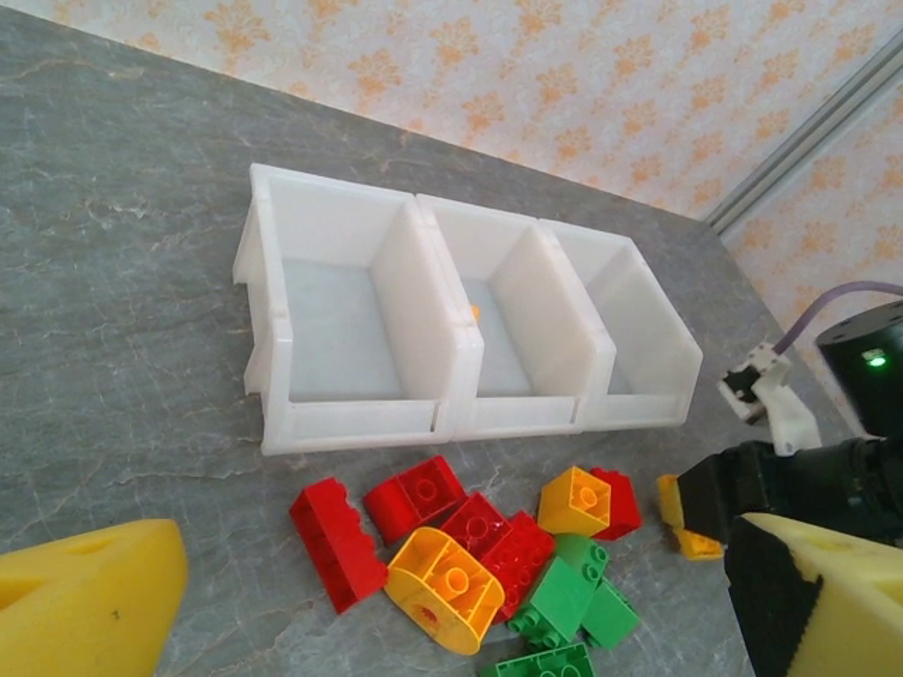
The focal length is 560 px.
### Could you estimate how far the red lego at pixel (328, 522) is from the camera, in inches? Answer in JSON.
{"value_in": 11}

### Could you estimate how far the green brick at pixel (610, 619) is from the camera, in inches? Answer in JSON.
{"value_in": 13}

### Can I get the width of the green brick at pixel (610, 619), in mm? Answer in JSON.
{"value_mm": 33}

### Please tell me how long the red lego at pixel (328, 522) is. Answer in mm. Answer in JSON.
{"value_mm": 63}

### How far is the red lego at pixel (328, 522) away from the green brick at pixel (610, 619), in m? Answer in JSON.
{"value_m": 0.19}

